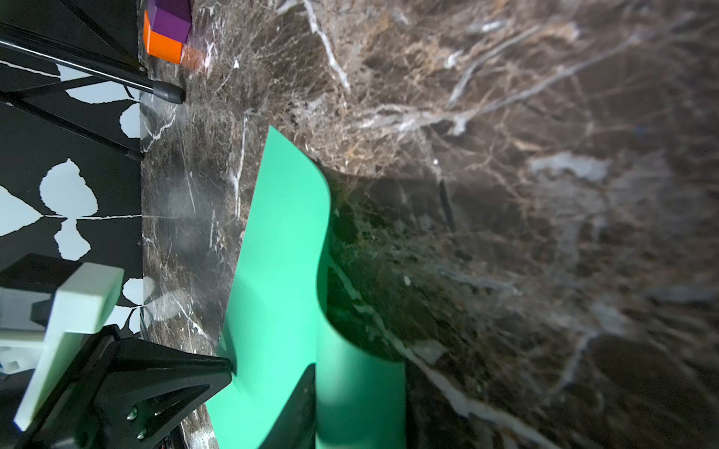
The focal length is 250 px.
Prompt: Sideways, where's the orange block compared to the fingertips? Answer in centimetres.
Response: Probably 20.4 centimeters left.

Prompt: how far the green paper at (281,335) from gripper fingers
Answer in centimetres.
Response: The green paper is 7.2 centimeters away.

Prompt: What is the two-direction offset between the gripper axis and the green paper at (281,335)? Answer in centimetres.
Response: The gripper should go 4.5 centimeters left and 3.3 centimeters down.

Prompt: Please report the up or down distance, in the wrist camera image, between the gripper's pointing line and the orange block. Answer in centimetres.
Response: I'd say 13.0 centimeters up.

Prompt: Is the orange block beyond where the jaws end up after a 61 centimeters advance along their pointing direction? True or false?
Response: false

